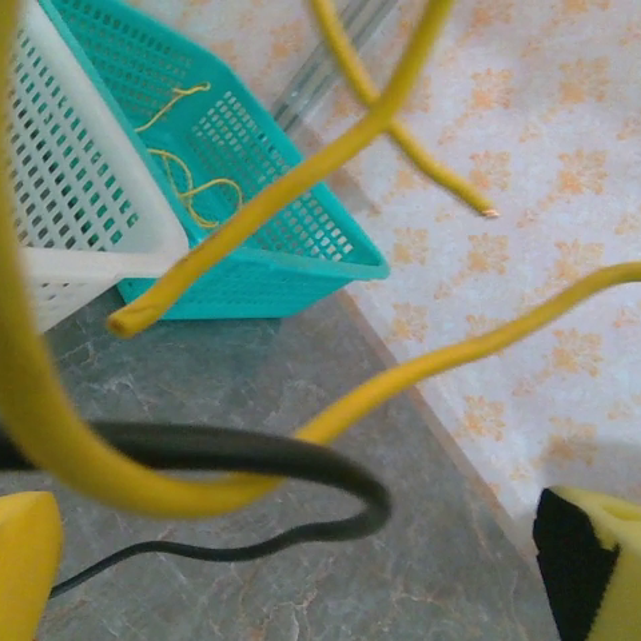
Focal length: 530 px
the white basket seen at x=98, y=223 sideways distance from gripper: Left by 11.4 cm.
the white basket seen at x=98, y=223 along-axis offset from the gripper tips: 22.3 cm.
